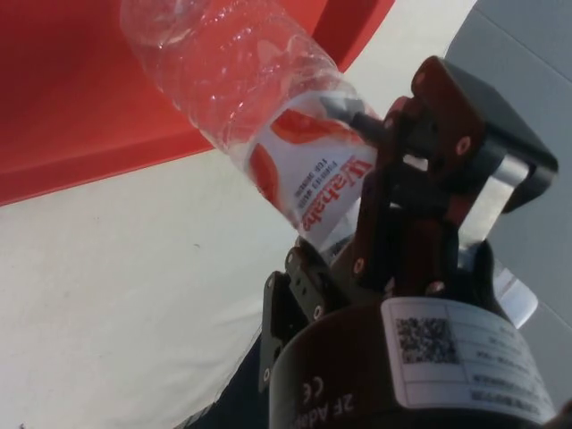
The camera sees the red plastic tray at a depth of 29.4 cm.
